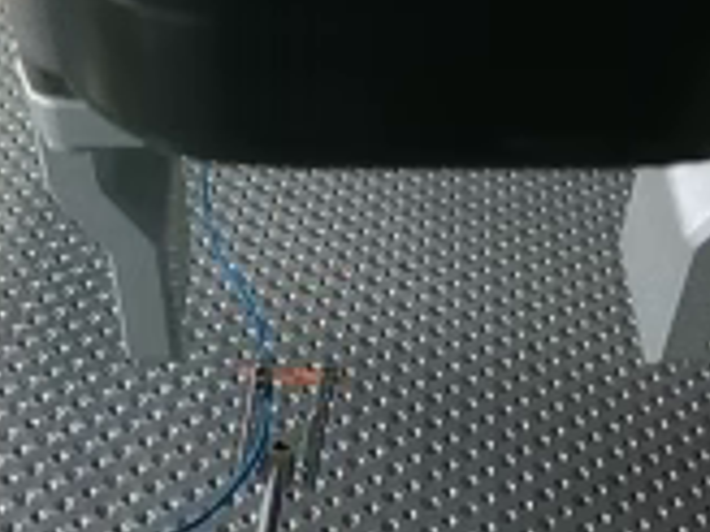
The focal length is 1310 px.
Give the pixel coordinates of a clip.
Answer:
[292,387]

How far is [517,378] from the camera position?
0.763 m

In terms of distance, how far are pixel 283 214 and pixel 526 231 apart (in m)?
0.164

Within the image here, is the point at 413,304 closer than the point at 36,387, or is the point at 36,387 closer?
the point at 36,387

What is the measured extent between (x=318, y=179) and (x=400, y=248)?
3.48 inches

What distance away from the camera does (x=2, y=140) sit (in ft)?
2.888

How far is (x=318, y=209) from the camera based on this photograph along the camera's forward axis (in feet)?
2.853

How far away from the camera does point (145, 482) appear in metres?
0.656

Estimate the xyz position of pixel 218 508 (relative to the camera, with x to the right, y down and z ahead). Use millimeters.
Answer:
(-68, 120, 649)

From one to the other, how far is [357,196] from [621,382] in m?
0.224

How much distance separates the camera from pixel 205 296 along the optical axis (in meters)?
0.780

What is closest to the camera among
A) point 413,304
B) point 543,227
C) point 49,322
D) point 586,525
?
point 586,525

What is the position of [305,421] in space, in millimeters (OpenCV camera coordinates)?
(-26, 82, 691)

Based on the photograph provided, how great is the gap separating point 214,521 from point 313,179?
31.7 cm

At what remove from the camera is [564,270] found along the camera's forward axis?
85.4 cm

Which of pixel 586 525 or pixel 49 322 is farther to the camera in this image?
pixel 49 322

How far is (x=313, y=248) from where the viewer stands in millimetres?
834

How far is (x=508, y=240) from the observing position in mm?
875
